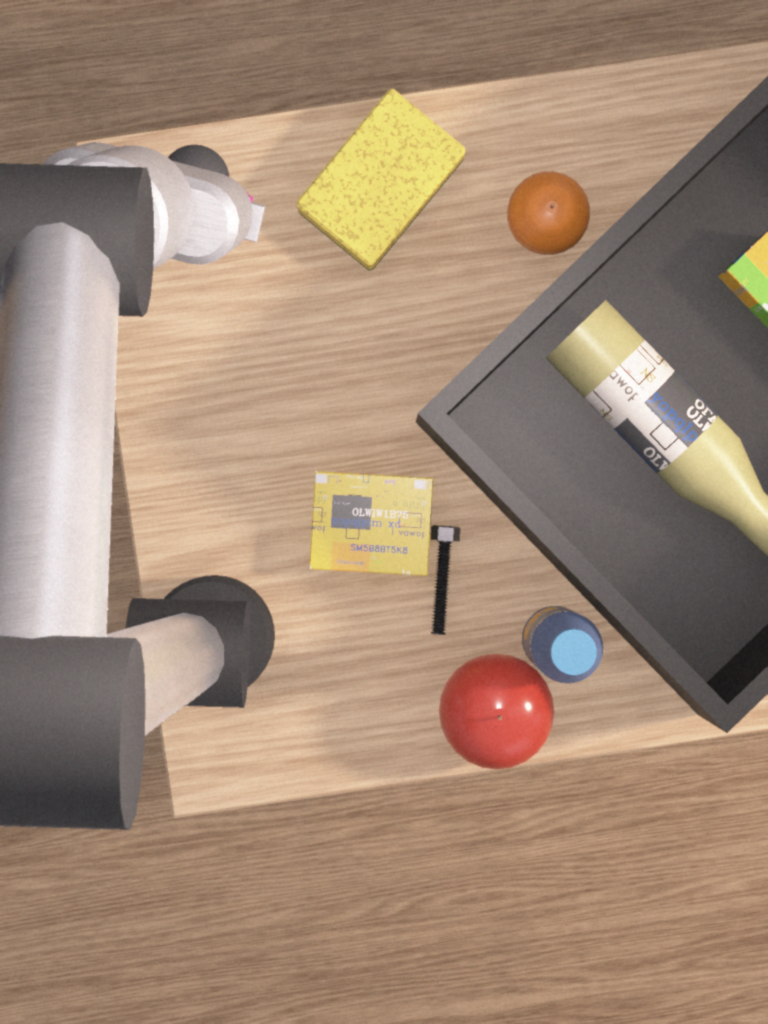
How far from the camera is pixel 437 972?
208.2cm

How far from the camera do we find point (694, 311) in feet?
4.584

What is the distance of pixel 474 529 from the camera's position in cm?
140.0

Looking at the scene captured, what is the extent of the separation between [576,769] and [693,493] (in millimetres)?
790

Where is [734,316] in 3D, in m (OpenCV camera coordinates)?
(0.258, -0.144, 1.397)

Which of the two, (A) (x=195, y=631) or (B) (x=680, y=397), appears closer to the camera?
(A) (x=195, y=631)

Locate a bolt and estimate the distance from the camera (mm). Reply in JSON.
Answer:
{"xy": [442, 573], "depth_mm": 1386}

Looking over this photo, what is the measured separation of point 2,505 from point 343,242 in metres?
0.686

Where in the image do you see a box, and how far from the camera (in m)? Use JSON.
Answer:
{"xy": [371, 523], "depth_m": 1.371}

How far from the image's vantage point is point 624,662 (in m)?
1.399

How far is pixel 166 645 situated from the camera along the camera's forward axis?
36.67 inches

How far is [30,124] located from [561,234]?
92.7 cm

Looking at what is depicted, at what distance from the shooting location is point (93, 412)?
762 mm

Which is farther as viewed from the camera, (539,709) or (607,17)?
(607,17)

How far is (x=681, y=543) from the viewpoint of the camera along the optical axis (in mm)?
1396

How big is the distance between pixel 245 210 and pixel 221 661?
0.942 ft

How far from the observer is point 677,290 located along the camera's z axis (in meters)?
1.397

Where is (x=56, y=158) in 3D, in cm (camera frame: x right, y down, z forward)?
(-17.3, -18.7, 100.5)
